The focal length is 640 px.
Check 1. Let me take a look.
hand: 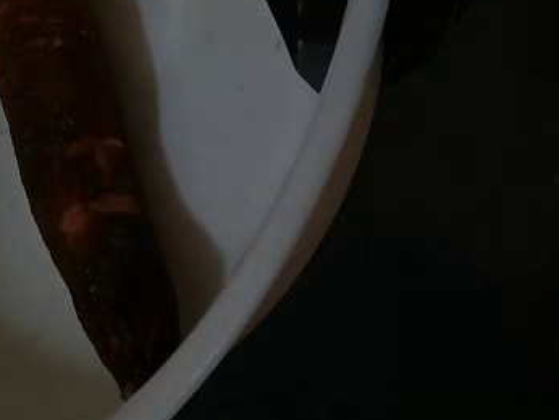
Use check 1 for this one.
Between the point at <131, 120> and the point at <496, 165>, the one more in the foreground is the point at <131, 120>.
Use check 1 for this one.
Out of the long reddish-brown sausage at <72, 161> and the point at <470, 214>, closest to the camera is the long reddish-brown sausage at <72, 161>.
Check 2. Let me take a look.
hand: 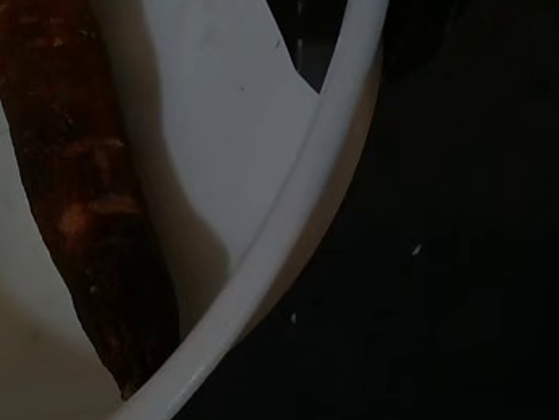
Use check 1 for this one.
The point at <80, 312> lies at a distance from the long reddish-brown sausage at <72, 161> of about 2.8 centimeters.
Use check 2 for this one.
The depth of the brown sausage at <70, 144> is 12.7 centimeters.
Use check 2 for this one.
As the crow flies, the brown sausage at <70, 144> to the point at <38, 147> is 0.7 centimeters.
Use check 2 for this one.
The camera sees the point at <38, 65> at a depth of 13.2 centimeters.
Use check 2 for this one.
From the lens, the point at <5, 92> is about 13.8 centimeters away.
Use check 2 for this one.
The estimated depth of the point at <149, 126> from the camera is 14.1 centimeters.
